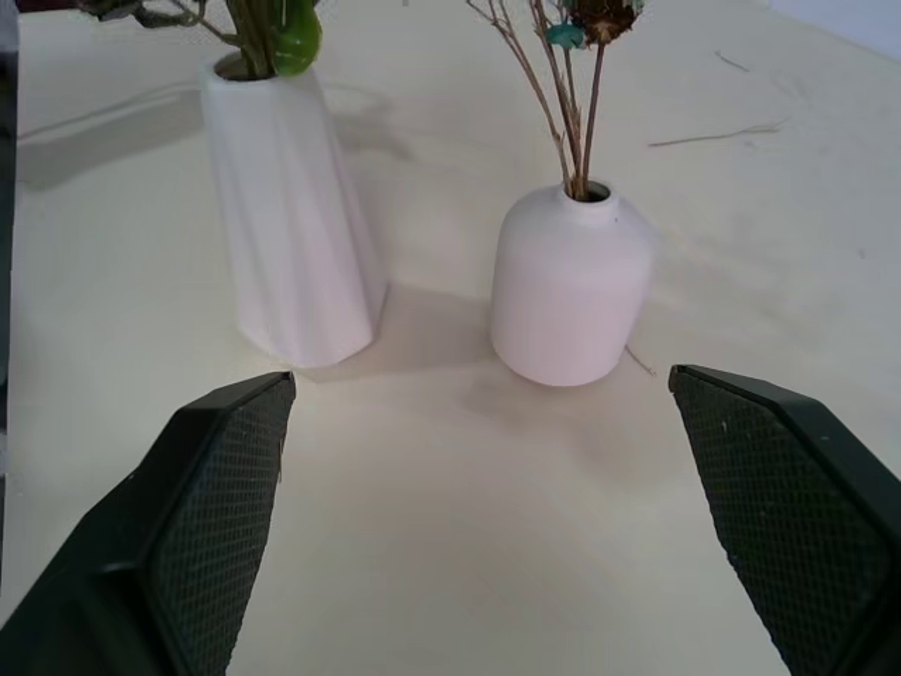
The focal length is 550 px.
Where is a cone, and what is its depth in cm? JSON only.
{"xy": [289, 224], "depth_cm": 22.1}
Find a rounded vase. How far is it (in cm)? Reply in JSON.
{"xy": [572, 280], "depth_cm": 22.0}
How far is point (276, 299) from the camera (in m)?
0.246
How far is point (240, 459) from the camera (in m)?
0.076
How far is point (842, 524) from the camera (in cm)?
6.1
